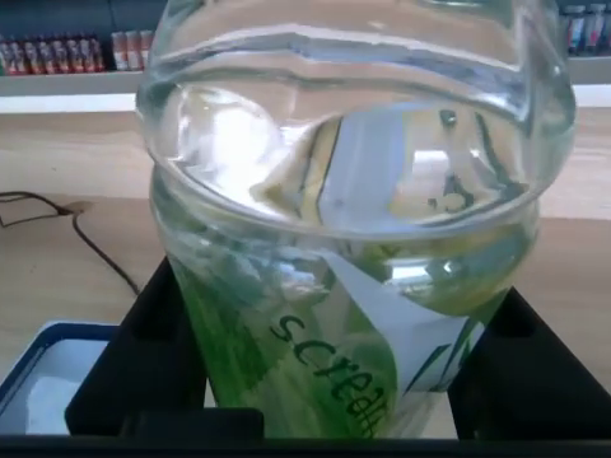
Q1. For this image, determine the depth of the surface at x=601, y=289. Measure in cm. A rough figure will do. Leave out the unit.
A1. 35

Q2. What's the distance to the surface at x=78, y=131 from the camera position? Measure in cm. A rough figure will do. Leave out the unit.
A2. 51

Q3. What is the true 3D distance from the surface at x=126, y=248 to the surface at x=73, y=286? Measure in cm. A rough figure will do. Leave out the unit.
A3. 7

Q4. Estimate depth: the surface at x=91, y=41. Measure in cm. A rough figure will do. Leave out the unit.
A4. 175

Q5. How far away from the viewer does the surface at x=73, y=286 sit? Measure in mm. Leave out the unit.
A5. 386

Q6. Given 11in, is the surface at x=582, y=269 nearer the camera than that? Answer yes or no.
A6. no

